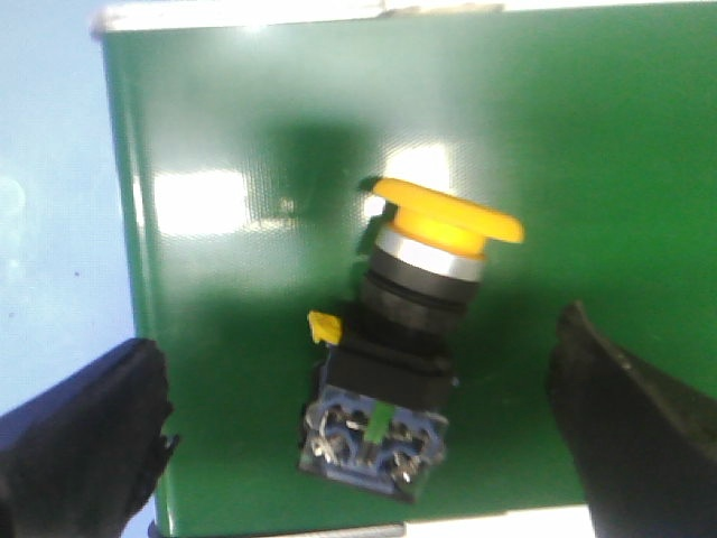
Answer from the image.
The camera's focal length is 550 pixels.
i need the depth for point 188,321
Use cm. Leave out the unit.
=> 16.2
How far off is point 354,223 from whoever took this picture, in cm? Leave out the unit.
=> 15.9
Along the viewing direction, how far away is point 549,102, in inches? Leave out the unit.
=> 6.1
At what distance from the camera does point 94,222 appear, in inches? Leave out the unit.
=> 6.9
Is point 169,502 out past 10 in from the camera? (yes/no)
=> no
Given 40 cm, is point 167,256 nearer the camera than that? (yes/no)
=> yes
